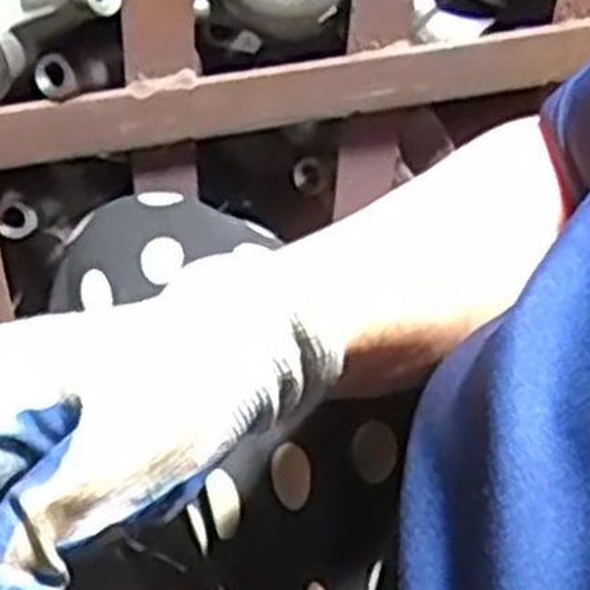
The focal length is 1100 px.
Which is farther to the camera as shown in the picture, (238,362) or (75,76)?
(75,76)

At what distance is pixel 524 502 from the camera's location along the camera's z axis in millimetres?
263

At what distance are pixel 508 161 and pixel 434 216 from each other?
43mm

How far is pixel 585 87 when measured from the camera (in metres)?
0.396

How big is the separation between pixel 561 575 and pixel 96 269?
377 millimetres

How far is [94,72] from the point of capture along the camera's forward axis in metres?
0.618

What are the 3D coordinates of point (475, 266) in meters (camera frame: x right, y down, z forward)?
(0.063, -0.010, 0.388)

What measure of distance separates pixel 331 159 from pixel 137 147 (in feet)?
0.470

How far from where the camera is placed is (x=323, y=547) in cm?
50.1

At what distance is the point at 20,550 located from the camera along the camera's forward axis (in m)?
0.290

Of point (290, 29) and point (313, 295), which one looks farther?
point (290, 29)

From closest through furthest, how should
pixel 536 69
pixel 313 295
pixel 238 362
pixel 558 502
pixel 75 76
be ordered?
pixel 558 502
pixel 238 362
pixel 313 295
pixel 75 76
pixel 536 69

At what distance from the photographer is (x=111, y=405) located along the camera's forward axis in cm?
29.7

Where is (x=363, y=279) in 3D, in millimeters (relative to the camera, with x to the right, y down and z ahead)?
(23, -5, 372)

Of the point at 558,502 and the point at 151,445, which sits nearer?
the point at 558,502

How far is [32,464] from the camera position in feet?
0.976

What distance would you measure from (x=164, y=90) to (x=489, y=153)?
0.253 metres

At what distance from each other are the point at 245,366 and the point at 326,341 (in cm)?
2.9

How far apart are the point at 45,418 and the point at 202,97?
1.224ft

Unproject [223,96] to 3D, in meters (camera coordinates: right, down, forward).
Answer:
(-0.042, -0.116, 0.639)

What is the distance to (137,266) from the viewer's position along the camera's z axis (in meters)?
0.574

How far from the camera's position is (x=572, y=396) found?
27.4cm

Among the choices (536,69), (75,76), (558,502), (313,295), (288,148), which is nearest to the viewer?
(558,502)
